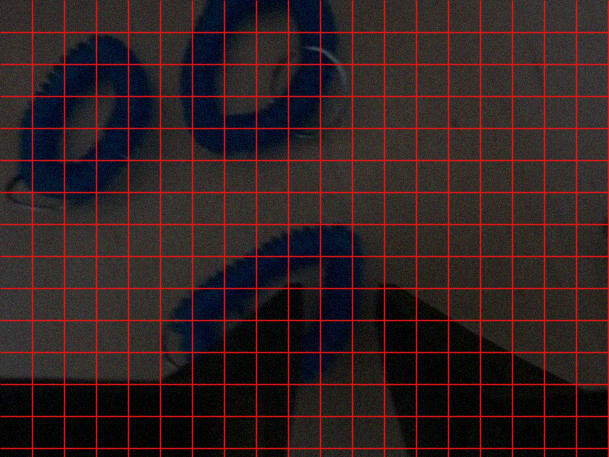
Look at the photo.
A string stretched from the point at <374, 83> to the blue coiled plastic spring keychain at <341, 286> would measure 5.7 cm.
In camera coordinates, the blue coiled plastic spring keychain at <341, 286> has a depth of 10.6 cm.
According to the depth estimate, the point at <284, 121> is 11.3 cm from the camera.
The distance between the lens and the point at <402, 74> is 11.4 cm.
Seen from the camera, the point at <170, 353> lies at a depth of 11.7 cm.
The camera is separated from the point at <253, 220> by 11.8 cm.
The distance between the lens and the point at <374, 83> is 11.6 cm.
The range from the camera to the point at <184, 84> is 11.8 cm.
